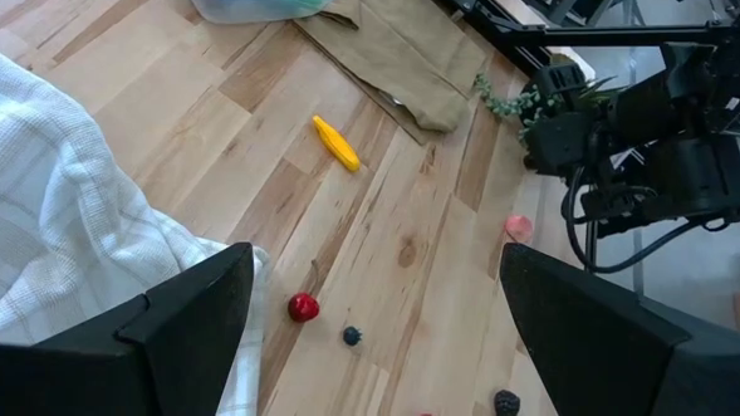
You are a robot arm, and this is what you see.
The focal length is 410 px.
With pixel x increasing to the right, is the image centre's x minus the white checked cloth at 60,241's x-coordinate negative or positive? positive
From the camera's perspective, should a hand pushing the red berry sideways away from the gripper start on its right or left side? right
